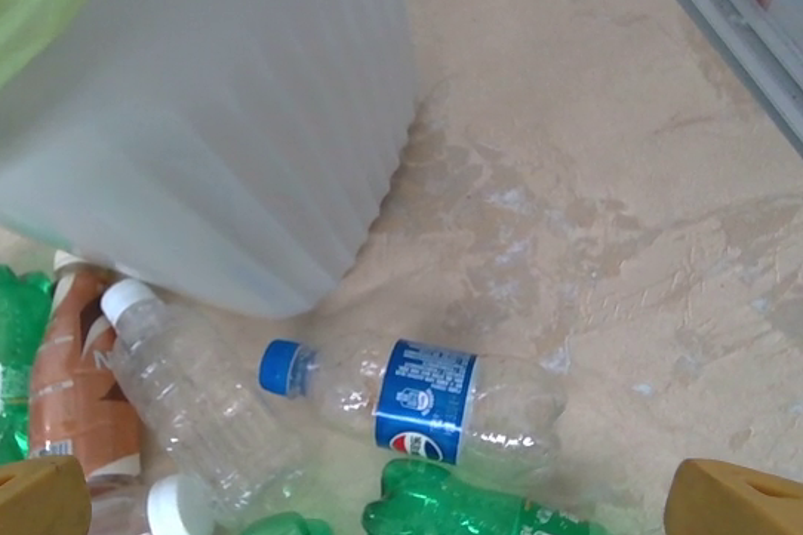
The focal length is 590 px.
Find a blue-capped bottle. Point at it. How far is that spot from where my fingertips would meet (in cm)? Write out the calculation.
Where the fingertips would meet: at (377, 485), depth ≈ 9.4 cm
Blue-capped bottle: at (476, 412), depth ≈ 27.5 cm
Forward = object depth - fingertip depth = 27.5 - 9.4 = 18.1 cm
Right of the fingertips ≈ 4.8 cm
Down from the fingertips ≈ 3.1 cm
Total distance = √(forward² + right² + down²) = √(18.1² + 4.8² + 3.1²) = 19.0 cm
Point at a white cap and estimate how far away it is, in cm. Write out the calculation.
Location: (180, 516)
Edge pixels: (150, 522), (210, 506)
Size in pixels = √((210 - 150)² + (522 - 506)²) = 62 px
Real size ≈ 3.0 cm
Distance = focal length × real size / size in pixels = 590 × 3.0 / 62 = 28.5 cm
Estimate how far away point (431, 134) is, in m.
0.38
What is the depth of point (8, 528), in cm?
7.5
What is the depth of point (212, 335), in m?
0.34
